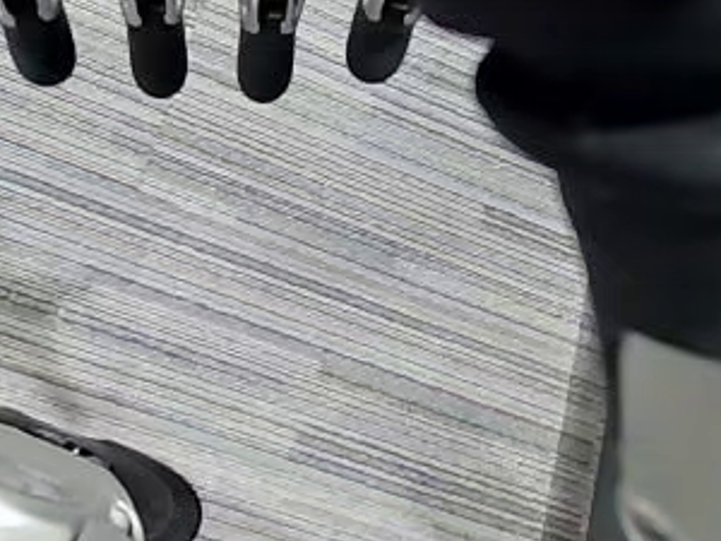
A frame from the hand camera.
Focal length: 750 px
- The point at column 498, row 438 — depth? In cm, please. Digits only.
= 68
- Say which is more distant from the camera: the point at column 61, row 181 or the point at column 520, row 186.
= point at column 520, row 186
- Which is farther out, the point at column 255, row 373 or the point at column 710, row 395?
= point at column 255, row 373
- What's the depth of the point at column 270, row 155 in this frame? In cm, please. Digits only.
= 64
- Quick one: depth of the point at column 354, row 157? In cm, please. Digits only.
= 67
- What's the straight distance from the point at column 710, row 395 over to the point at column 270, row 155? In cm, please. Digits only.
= 59
